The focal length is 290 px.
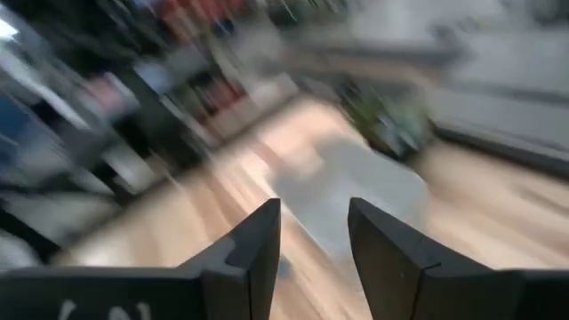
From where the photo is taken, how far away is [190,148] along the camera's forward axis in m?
0.710

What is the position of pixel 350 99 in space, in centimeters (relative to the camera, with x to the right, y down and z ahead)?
(10.0, -9.8, 45.3)

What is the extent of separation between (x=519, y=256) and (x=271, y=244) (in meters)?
0.333

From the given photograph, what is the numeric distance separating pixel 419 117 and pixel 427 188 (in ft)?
0.365

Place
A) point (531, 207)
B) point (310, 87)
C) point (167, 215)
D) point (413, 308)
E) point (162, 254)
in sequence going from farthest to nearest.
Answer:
point (310, 87), point (167, 215), point (162, 254), point (531, 207), point (413, 308)

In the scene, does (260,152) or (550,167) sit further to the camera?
(260,152)

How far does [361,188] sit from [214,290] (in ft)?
1.339

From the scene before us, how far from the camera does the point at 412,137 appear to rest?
16.95 inches

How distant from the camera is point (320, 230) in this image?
0.403 m

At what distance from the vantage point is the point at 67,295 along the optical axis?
0.034m

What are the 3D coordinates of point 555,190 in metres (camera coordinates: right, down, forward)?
(0.311, 0.034, 0.331)

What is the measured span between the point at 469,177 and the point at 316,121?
30.7 cm

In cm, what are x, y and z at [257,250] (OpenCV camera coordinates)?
(-0.7, 2.1, 6.6)

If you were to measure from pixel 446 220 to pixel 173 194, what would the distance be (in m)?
0.493

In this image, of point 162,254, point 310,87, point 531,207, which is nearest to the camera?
point 531,207

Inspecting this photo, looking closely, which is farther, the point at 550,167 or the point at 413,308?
the point at 550,167

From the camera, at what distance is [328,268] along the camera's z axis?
1.173ft

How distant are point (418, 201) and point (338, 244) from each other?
0.121 meters

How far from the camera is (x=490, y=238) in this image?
317 mm

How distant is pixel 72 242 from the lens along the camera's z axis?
1.934ft

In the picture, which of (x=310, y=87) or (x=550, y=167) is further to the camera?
(x=310, y=87)

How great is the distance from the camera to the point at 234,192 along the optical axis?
529mm

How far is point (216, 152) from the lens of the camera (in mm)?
655
